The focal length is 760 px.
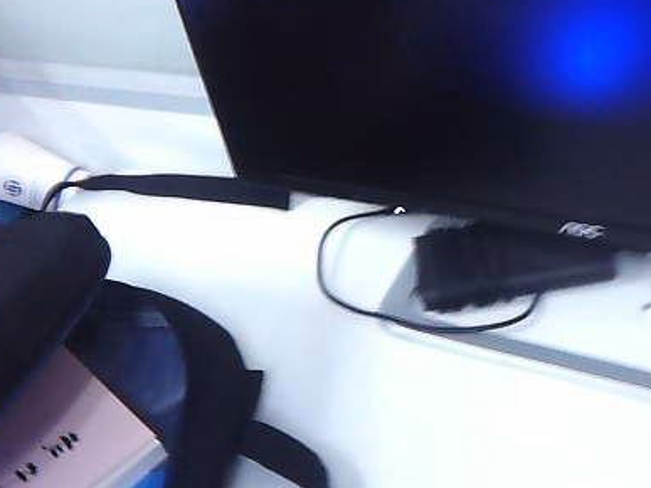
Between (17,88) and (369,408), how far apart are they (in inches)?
20.61

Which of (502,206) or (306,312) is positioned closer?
(502,206)

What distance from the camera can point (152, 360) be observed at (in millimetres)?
538

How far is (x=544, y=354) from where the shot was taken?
0.522 m

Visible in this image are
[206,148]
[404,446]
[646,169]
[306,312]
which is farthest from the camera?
[206,148]

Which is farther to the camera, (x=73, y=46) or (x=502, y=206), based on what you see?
(x=73, y=46)

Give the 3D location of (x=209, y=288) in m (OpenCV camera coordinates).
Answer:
(-0.097, 0.038, 0.651)

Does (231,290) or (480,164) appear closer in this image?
(480,164)

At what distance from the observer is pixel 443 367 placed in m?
0.535

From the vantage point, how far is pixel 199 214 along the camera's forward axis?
73.3 cm

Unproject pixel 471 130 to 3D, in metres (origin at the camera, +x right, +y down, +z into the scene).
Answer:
(0.087, -0.068, 0.451)

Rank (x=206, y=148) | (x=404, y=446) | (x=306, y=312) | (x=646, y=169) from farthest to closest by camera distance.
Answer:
(x=206, y=148) → (x=306, y=312) → (x=404, y=446) → (x=646, y=169)

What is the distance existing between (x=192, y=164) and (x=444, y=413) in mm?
383

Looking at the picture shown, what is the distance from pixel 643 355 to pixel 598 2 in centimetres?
25.2

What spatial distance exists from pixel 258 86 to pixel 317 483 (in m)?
0.259

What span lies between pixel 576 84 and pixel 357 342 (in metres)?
0.258

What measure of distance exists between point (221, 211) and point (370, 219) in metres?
0.147

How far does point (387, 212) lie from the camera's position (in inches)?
26.87

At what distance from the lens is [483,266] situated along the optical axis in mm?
567

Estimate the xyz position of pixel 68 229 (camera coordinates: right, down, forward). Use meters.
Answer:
(-0.159, -0.008, 0.491)

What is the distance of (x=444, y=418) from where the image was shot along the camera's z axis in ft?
1.645

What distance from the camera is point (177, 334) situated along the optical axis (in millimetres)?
544

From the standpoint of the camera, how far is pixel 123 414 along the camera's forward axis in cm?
50.1
